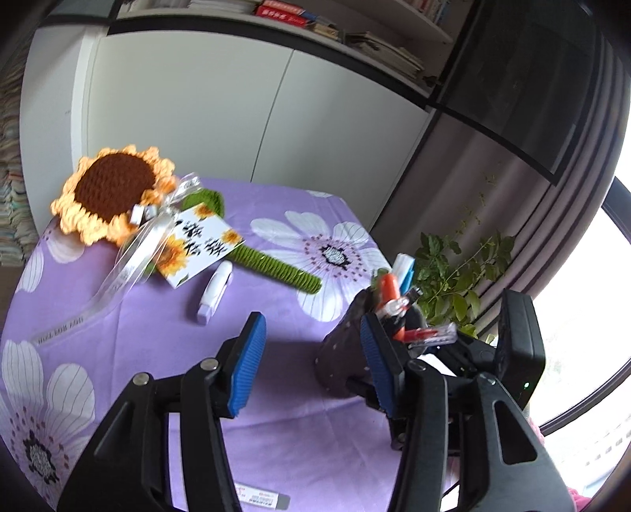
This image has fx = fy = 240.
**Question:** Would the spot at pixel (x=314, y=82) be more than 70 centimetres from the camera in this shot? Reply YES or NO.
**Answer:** NO

